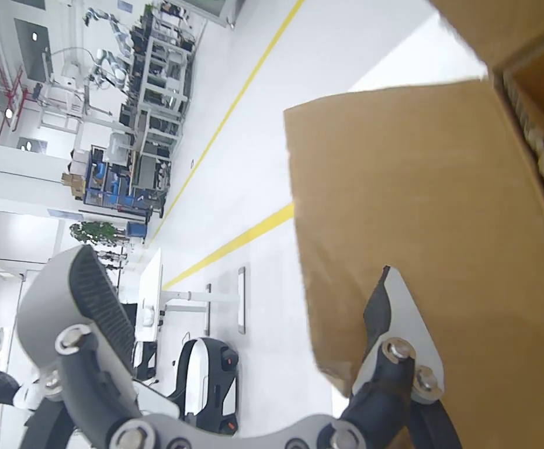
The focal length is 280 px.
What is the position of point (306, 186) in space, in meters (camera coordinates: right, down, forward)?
(0.018, -0.020, 0.157)

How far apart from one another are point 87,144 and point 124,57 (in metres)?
2.351

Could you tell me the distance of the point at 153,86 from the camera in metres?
4.253

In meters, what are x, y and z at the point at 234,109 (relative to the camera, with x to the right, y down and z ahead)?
(-0.358, -1.079, 2.699)

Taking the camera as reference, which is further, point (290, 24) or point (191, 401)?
point (290, 24)

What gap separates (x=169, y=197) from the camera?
4.556 meters

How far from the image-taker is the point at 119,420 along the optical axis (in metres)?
0.056

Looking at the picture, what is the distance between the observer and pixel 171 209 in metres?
4.373

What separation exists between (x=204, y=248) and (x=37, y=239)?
21.602ft

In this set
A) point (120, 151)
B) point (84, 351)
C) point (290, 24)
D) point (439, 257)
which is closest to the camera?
point (84, 351)

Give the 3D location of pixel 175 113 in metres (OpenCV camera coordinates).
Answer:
(-1.538, -1.772, 4.461)

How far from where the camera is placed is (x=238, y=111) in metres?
2.590

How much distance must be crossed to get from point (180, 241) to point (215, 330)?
1.689 m

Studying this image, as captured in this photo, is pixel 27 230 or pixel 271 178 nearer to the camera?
pixel 271 178

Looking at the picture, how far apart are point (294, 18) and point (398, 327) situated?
7.838ft

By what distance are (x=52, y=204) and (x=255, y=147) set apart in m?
5.637

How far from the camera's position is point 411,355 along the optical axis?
8.1cm

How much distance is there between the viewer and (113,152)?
502.0cm

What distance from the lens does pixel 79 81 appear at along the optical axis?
16.827ft

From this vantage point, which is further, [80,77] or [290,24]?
[80,77]

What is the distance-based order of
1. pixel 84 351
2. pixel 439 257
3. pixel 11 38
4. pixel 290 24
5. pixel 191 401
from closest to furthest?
pixel 84 351
pixel 439 257
pixel 191 401
pixel 290 24
pixel 11 38

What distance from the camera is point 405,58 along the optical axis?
427 mm

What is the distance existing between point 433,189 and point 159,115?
5.027m
